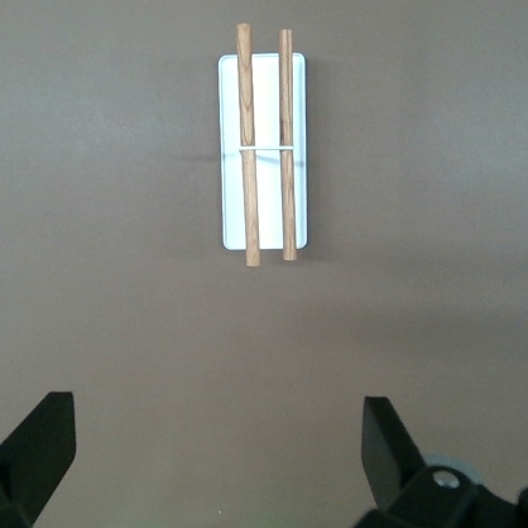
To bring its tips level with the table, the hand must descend 18.5 inches.
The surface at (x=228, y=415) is 0.0 inches above the table.
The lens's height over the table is 24.6 inches.
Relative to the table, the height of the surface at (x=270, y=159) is 2.3 inches.
